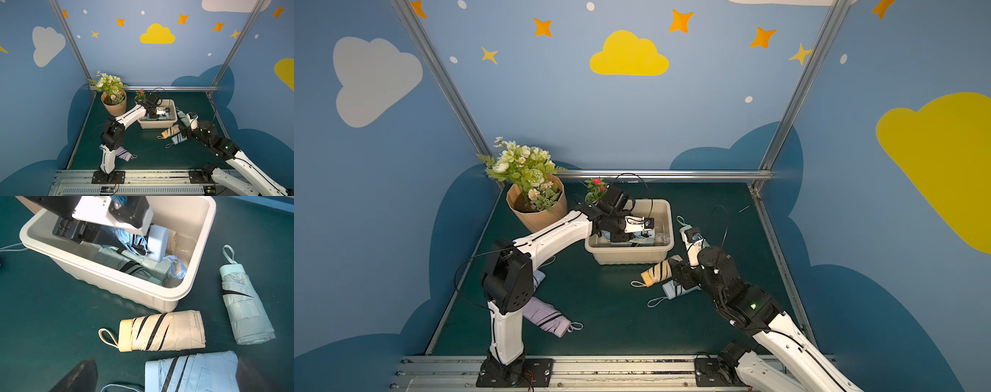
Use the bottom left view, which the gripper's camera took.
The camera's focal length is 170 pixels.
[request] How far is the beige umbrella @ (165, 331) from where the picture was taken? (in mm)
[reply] The beige umbrella @ (165, 331) sits about 312 mm away.
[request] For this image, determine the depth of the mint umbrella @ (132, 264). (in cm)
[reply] The camera is 36.0 cm from the mint umbrella @ (132, 264).
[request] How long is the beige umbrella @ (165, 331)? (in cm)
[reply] That's around 20.4 cm.
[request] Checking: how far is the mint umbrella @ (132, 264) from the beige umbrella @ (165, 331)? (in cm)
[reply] About 14.4 cm, straight-line.
